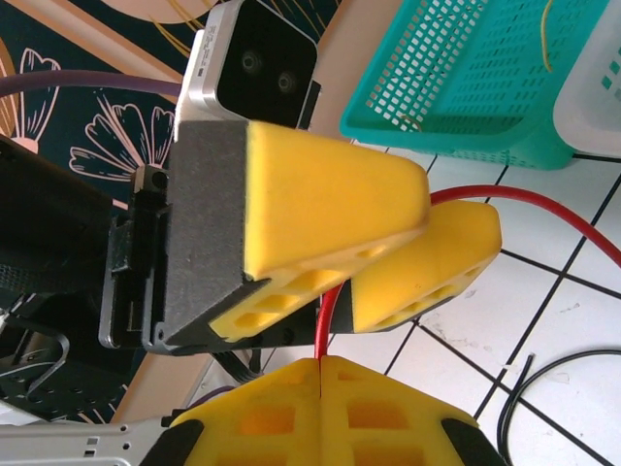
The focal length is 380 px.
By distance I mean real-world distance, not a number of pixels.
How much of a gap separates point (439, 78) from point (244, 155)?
48.4 cm

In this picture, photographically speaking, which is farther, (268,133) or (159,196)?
(159,196)

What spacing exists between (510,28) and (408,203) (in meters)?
0.491

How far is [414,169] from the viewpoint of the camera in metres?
0.078

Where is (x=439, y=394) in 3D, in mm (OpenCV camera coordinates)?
(115, 140, 339)

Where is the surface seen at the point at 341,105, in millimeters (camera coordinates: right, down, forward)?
(55, -236, 686)

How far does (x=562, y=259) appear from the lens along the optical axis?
30.2cm

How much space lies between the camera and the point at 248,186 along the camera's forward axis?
73mm

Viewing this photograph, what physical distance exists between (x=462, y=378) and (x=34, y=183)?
33.1 cm

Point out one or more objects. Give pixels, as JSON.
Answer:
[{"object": "red cable", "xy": [329, 315]}]

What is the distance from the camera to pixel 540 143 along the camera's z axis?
284 millimetres

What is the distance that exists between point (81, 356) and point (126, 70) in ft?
1.583

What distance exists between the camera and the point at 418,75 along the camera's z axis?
0.480m

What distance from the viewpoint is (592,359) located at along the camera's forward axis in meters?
0.261

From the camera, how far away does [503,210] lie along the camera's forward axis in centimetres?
36.2

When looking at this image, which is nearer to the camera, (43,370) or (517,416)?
(43,370)

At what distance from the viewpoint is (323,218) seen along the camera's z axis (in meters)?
0.073

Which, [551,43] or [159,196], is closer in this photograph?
[159,196]
